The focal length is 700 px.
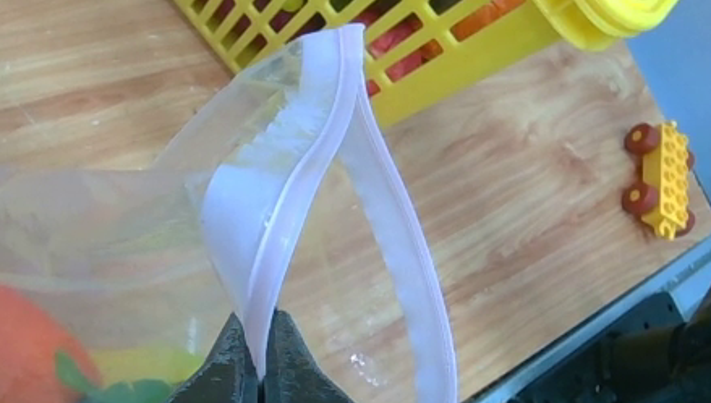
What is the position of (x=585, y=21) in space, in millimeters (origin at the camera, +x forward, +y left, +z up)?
(273, -83, 65)

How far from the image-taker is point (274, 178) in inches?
5.53

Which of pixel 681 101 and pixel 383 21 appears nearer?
pixel 383 21

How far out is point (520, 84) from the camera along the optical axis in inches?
24.34

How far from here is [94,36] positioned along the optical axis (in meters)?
0.410

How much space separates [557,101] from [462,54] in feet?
1.127

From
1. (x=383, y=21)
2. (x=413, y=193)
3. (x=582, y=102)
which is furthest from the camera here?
(x=582, y=102)

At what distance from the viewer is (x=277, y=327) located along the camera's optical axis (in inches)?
5.04

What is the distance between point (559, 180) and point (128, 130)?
0.362m

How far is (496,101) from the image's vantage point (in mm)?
593

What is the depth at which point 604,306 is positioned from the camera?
23.04 inches

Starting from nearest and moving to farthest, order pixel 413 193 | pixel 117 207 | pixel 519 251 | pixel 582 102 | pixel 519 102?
pixel 117 207 < pixel 413 193 < pixel 519 251 < pixel 519 102 < pixel 582 102

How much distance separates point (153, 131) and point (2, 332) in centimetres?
15.4

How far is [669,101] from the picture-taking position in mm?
789

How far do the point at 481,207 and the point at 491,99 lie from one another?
0.330 feet

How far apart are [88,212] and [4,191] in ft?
0.146

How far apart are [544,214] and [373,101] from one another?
0.257m

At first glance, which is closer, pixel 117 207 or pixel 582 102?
pixel 117 207

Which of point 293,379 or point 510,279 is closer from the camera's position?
point 293,379

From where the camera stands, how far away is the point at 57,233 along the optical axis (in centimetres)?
35.2

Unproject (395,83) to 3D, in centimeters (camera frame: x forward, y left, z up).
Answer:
(35.8, -1.9, 5.8)

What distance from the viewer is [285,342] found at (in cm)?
12.1

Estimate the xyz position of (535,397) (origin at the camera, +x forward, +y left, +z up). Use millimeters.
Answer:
(503, -125, -139)
